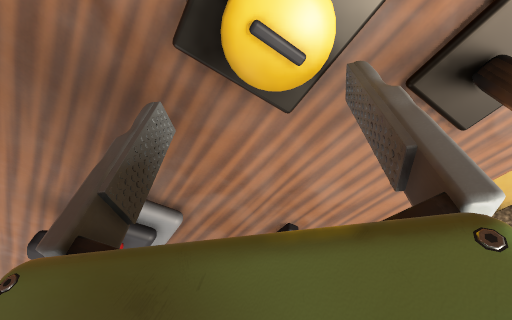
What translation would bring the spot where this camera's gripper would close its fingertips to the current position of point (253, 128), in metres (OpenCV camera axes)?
(0.000, 0.009, 0.051)

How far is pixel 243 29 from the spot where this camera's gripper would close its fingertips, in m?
0.044

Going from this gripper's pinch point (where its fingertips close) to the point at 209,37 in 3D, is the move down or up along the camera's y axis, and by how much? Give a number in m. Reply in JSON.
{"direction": "up", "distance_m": 0.036}

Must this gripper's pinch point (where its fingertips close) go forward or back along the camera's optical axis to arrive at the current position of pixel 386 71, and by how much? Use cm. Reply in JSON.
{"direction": "forward", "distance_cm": 1.9}

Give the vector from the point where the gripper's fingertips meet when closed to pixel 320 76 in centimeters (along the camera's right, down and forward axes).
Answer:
(4.4, -1.9, 1.5)

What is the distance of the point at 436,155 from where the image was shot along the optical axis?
2.74 inches

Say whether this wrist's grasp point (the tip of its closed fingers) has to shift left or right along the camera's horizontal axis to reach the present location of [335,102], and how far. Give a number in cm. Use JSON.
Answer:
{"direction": "right", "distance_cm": 6.0}

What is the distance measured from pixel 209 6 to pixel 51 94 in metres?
0.135

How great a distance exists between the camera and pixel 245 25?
0.337 ft

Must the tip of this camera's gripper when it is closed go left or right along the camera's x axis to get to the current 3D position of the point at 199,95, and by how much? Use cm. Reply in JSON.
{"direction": "left", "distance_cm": 3.8}

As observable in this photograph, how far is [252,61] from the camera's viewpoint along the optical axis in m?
0.113

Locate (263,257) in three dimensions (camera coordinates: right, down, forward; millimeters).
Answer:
(1, 18, 45)

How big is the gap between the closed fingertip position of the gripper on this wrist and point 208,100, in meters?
0.049

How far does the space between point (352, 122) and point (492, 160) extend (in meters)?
0.137

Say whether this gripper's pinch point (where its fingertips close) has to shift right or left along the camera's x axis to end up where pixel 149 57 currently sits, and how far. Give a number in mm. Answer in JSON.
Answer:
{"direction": "left", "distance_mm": 66}

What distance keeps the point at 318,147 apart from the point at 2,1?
8.70 inches

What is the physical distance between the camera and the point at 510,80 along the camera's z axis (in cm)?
13.2

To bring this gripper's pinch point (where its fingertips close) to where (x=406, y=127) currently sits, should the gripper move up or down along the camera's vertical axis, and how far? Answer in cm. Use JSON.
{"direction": "down", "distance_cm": 2.4}

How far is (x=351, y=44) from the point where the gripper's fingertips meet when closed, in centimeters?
7.2

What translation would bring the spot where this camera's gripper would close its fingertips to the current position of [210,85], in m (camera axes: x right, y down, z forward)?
(-0.029, -0.017, 0.027)
